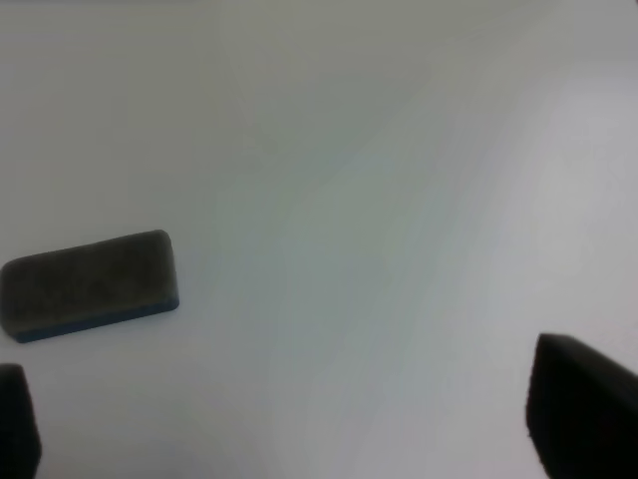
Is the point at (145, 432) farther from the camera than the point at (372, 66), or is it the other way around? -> the point at (372, 66)
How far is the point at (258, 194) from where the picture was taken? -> 47.2 cm
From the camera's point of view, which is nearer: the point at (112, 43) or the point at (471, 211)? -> the point at (471, 211)
